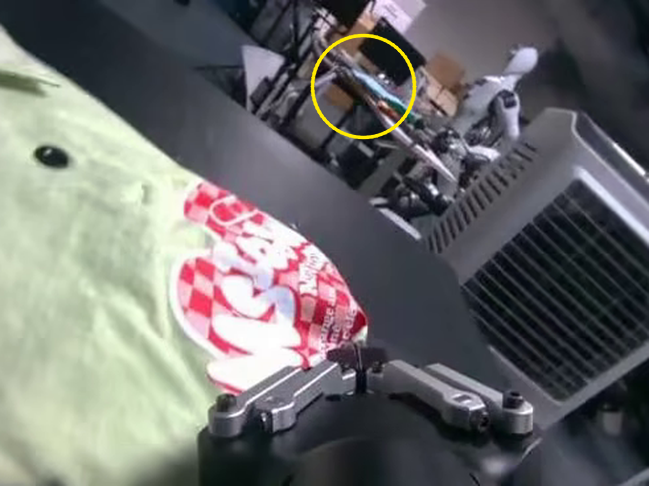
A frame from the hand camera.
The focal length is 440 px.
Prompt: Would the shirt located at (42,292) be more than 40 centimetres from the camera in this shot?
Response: no

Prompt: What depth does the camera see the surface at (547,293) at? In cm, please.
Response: 104.6 centimetres

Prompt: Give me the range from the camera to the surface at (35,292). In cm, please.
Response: 17.1 centimetres

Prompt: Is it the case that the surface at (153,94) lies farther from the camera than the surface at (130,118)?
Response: yes

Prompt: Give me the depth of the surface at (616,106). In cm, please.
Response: 653.2 centimetres

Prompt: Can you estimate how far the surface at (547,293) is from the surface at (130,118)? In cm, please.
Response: 102.3 centimetres

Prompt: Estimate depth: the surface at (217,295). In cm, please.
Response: 22.4 centimetres

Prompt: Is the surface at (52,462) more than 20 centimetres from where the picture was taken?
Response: no

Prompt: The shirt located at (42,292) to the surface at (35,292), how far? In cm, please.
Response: 0.3 centimetres

